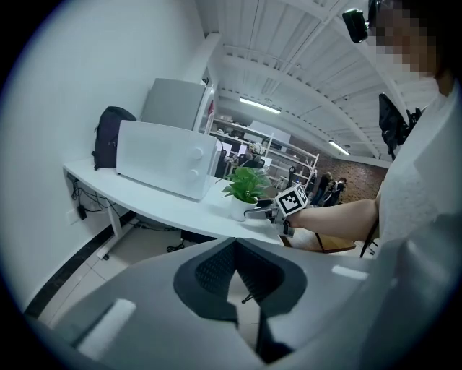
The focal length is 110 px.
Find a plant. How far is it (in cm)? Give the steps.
Position in the image: (249, 183)
Edge pixels: (241, 200), (251, 168)
Apparent size = sqrt((251 - 241)^2 + (200 - 168)^2) = 34 px
Physical size: about 11.3 cm
Depth = focal length * physical size / apparent size = 110 * 11.3 / 34 = 36.6 cm
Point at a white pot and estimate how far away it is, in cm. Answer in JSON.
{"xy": [240, 207], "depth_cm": 36.6}
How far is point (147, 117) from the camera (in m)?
0.733
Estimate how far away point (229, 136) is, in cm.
342.7
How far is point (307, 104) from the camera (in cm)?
225.2
